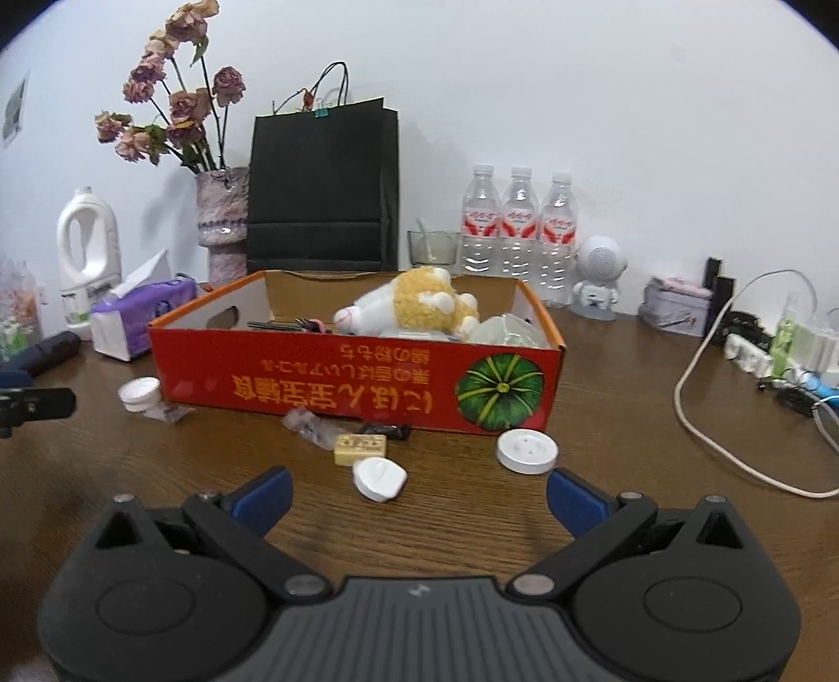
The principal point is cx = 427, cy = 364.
What is the camera-relative position of the plush toy, in cm, with the axes x right, y down, z forward?
(-0.6, -6.0, 32.9)
What are the camera-frame x, y, z coordinates of the round white disc, in cm? The axes are x right, y down, z forward.
(7.0, 4.8, 24.5)
Give me the signed offset of the dark wrapped candy from the camera along each of the axes x right, y down, z forward, in cm.
(-2.5, 3.7, 26.8)
